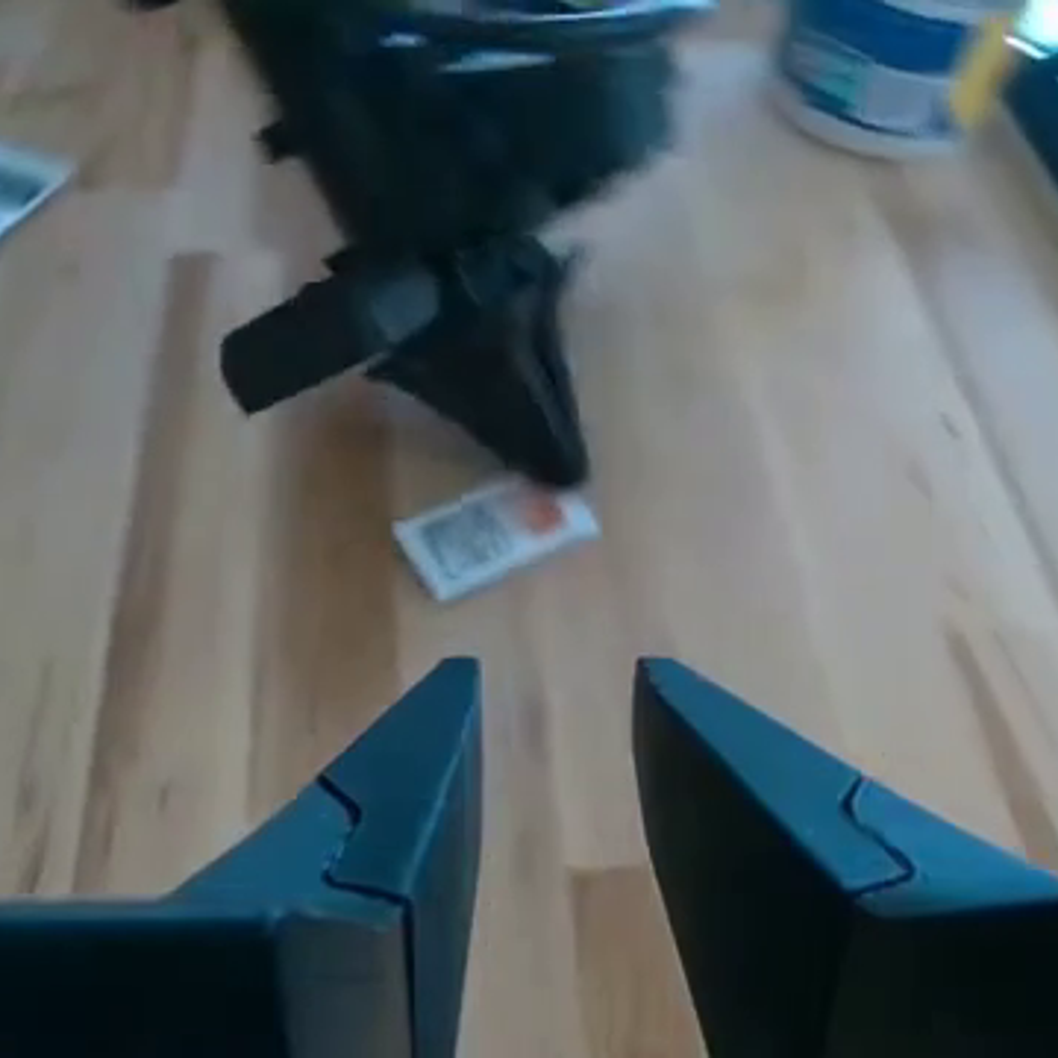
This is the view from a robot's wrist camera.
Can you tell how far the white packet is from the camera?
319 millimetres
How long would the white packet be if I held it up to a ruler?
64 millimetres
